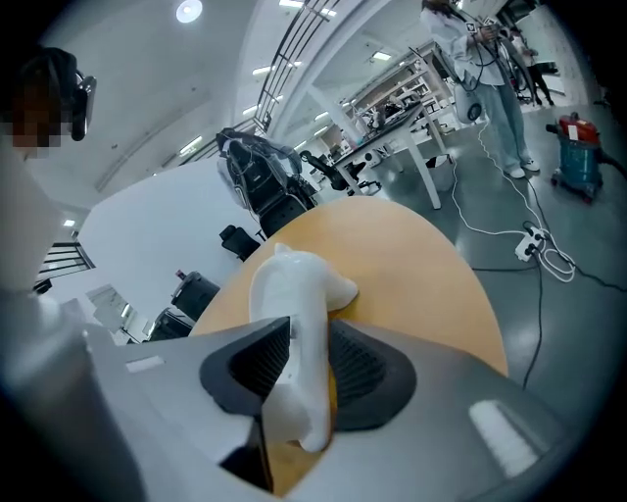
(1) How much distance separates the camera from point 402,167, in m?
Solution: Roughly 1.877 meters from the viewpoint.
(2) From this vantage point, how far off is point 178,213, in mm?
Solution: It's about 1929 millimeters away.
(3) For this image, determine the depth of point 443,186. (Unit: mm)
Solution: It's 1133 millimeters away.
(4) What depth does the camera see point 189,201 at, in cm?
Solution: Estimated at 204.7 centimeters.
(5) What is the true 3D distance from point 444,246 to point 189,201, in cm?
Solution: Best guess: 310.8 centimeters.
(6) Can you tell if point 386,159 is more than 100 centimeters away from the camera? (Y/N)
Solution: Y
